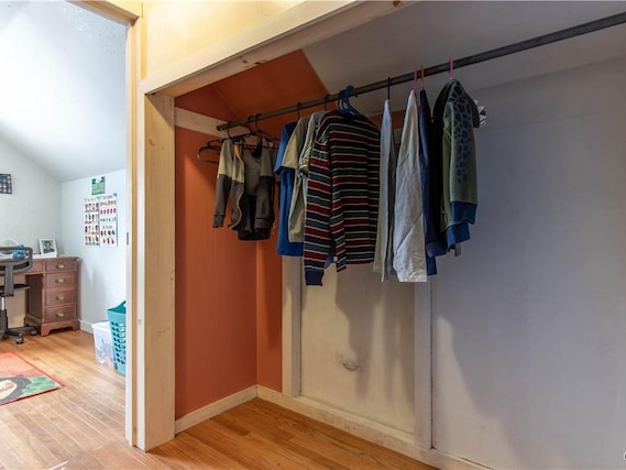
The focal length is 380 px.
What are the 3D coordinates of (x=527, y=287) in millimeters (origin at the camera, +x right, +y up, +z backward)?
(886, -218, -1576)

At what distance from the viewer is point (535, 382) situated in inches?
61.4

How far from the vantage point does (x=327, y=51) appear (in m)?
1.79

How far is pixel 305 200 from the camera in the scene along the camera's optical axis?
5.09 feet

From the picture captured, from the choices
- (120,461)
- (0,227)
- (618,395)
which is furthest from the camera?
(0,227)

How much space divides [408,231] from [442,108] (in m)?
0.46

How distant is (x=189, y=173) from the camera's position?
2165 mm

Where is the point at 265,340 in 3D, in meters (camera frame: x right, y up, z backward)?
(-0.31, -0.69, -2.50)

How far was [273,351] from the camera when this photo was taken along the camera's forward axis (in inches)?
97.0

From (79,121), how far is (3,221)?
1.87 m

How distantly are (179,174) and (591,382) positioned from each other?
6.92 ft

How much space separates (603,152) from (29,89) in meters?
3.85

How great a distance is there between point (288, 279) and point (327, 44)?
51.4 inches

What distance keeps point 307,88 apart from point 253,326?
1.51m

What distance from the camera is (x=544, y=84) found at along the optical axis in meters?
1.54

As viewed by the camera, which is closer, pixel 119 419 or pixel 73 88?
pixel 119 419

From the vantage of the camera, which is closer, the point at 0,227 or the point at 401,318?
the point at 401,318

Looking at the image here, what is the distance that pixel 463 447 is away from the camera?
5.64ft

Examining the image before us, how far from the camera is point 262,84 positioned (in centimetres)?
213

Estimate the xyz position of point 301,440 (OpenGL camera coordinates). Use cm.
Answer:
(-6, -107, -200)

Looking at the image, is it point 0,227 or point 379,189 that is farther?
point 0,227

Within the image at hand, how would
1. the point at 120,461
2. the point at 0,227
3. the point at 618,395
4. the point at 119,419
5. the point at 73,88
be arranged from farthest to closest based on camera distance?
the point at 0,227 → the point at 73,88 → the point at 119,419 → the point at 120,461 → the point at 618,395

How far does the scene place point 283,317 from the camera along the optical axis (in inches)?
94.0
